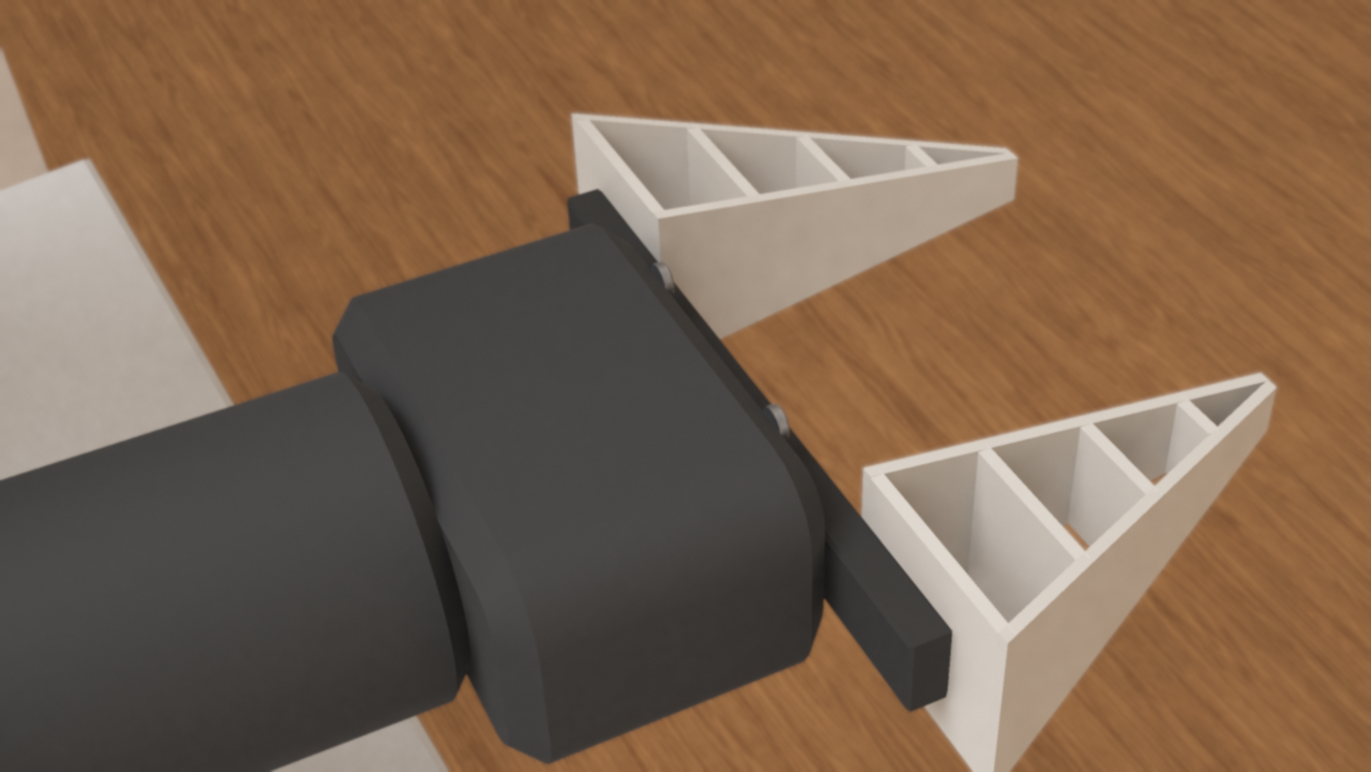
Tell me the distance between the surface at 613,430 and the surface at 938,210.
roughly 8.8 cm

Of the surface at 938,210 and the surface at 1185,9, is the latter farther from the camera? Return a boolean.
true

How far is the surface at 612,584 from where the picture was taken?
roughly 21.7 cm

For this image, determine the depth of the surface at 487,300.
roughly 25.2 cm

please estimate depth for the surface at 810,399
roughly 167.4 cm

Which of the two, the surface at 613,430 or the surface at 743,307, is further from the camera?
the surface at 743,307

